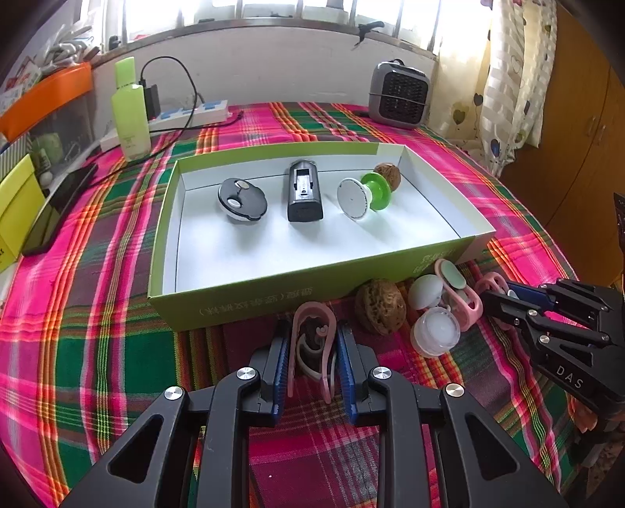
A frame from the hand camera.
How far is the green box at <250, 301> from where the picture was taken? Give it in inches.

Approx. 4.5 inches.

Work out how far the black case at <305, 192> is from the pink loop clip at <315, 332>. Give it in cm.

Approx. 10.8 centimeters.

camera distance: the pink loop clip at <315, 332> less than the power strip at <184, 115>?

Yes.

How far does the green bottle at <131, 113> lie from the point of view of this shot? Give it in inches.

Approx. 7.8 inches.

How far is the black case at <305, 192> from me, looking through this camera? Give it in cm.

Approx. 17.5 centimeters.

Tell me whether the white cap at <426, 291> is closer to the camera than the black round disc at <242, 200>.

Yes.

